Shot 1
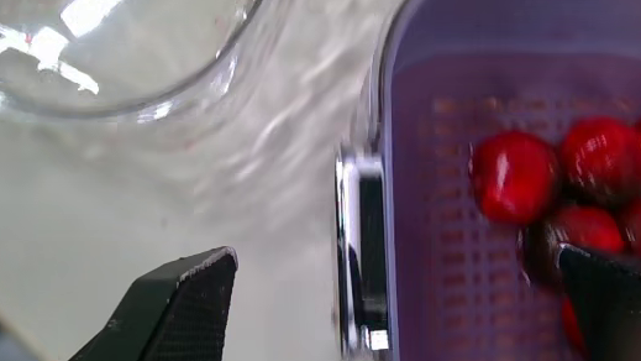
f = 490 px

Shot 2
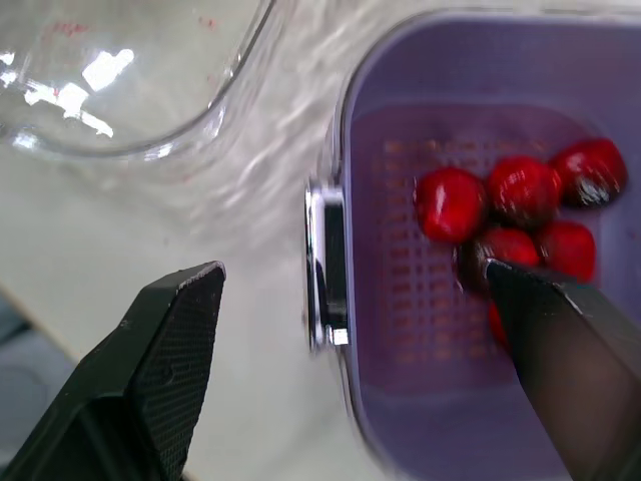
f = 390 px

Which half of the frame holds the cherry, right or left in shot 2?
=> right
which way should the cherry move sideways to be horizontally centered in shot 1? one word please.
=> left
